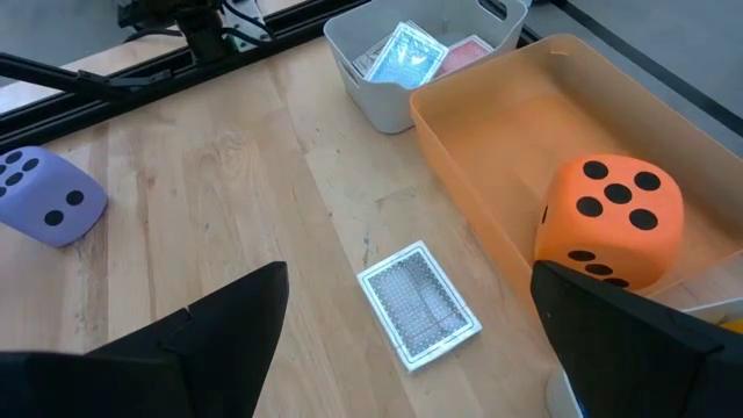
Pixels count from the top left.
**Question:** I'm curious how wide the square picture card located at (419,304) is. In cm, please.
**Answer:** 6.7 cm

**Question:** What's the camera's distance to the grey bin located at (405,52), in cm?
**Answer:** 41.8 cm

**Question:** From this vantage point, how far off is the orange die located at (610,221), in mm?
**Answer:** 248 mm

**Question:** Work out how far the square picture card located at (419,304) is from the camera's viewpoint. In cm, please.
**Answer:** 30.3 cm

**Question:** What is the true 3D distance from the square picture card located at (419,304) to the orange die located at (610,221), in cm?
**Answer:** 14.9 cm

